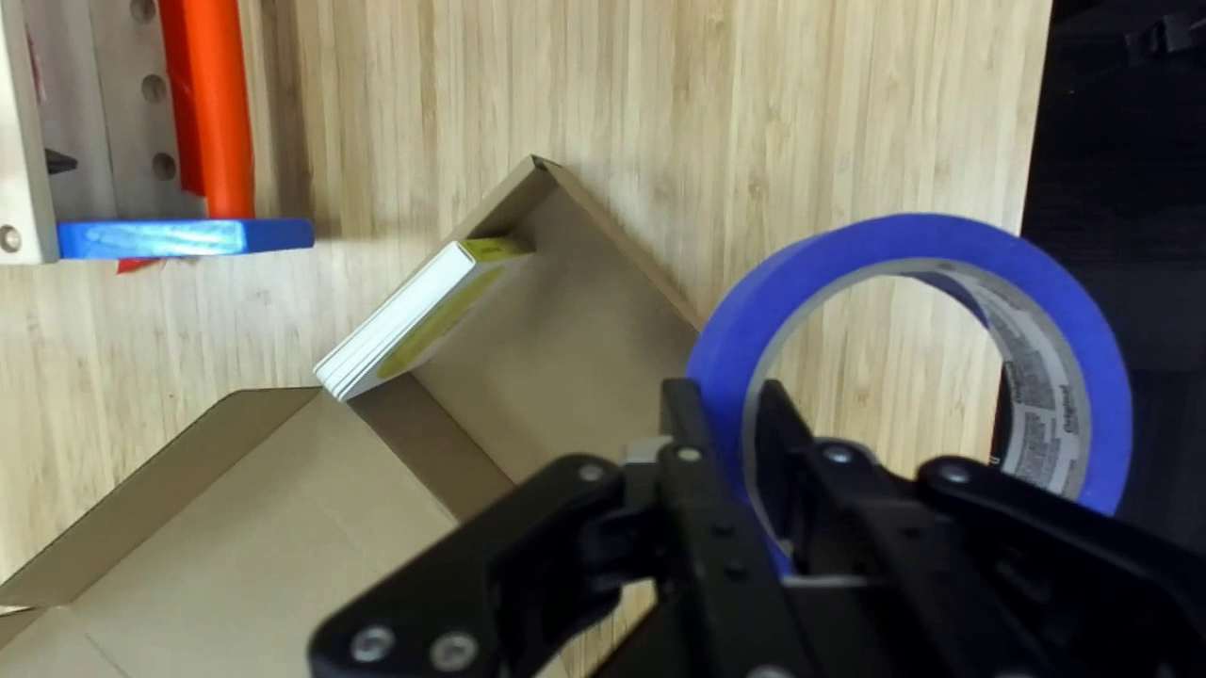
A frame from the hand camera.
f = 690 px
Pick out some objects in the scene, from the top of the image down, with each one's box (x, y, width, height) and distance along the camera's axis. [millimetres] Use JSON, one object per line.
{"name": "wooden toy toolbox", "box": [0, 0, 254, 264], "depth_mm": 374}
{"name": "open cardboard box", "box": [0, 158, 698, 520], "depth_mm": 312}

